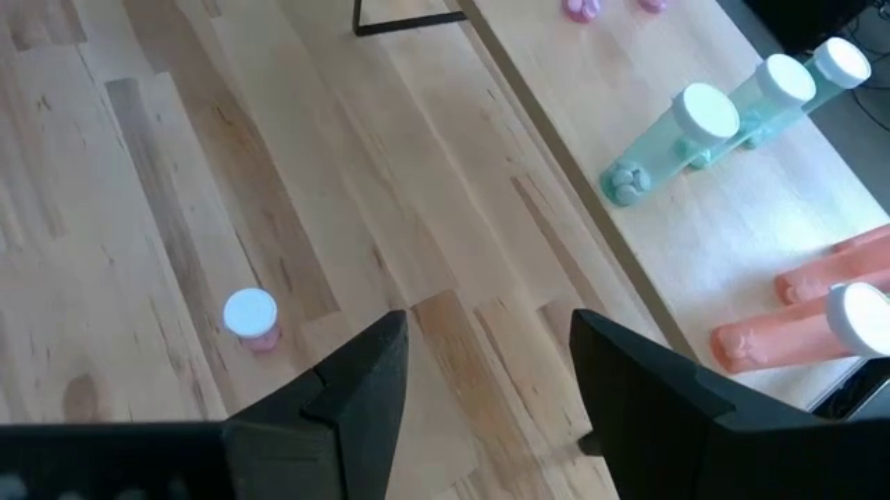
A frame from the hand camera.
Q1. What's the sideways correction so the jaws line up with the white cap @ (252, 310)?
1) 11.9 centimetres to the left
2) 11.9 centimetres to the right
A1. 1)

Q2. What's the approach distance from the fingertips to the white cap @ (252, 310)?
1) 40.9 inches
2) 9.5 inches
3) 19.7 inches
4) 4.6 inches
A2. 4)

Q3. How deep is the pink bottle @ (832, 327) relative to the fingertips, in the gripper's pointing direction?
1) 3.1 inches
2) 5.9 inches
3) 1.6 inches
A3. 3)

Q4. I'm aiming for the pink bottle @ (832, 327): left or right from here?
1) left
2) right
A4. 2)

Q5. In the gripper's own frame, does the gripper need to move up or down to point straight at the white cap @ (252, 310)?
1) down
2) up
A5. 1)

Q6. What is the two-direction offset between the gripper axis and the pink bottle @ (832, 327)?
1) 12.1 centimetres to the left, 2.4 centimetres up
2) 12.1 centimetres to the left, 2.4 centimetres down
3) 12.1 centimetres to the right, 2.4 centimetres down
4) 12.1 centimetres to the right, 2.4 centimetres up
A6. 3)

